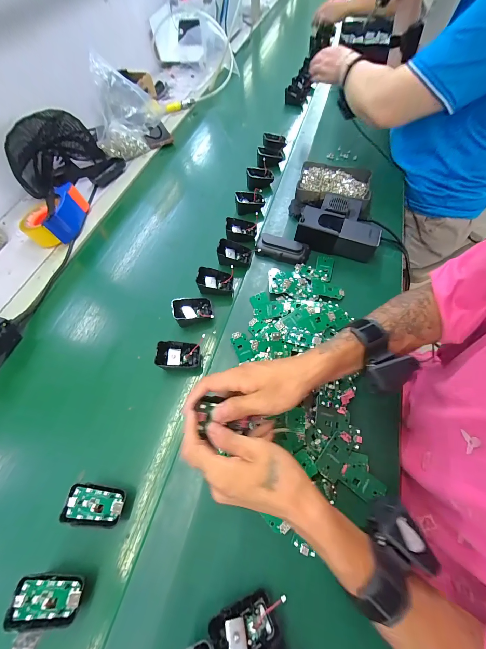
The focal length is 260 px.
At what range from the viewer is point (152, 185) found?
81.1 centimetres

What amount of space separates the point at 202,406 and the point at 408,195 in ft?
2.54

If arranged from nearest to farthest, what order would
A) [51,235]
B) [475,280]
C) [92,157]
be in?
[475,280] < [51,235] < [92,157]

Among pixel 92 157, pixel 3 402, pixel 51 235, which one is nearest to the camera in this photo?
pixel 3 402

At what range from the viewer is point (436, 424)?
307 mm

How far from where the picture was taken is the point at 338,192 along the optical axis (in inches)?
23.44

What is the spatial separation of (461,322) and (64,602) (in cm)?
55.9

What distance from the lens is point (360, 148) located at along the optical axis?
69.1 centimetres

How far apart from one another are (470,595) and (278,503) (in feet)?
0.85

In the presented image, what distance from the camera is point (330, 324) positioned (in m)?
0.43

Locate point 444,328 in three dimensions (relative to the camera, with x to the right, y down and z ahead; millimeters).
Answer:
(250, 4, 321)

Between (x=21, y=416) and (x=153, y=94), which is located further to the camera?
(x=153, y=94)

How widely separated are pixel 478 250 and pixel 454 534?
306mm

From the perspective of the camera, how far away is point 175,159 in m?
0.83

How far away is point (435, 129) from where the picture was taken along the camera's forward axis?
574 millimetres

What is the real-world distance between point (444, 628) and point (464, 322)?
28.7 cm

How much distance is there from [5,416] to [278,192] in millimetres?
769

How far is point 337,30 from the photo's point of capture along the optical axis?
45.67 inches

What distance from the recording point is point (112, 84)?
25.46 inches

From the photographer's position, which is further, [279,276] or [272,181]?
[272,181]

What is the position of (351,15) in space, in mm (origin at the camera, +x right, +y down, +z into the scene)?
(447, -1266, 1061)

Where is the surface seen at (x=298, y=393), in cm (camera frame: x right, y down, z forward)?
(5.9, 7.4, 27.6)

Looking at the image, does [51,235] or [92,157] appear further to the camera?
[92,157]
